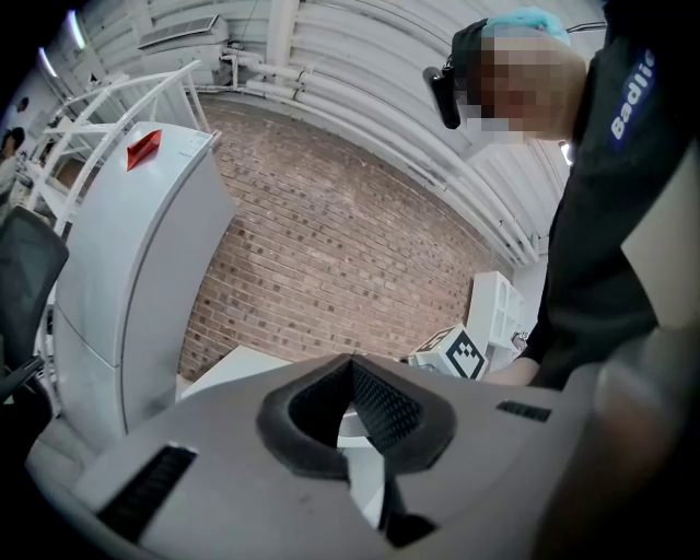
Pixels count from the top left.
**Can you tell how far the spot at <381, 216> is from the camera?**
Looks like 126.5 cm.

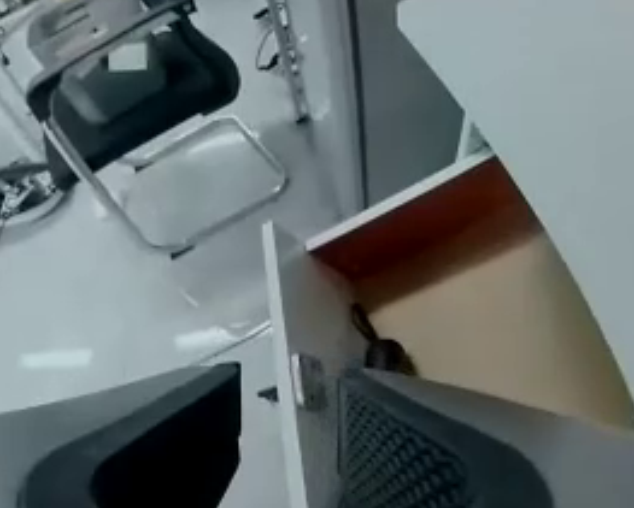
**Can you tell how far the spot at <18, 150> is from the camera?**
Looks like 139.3 cm.

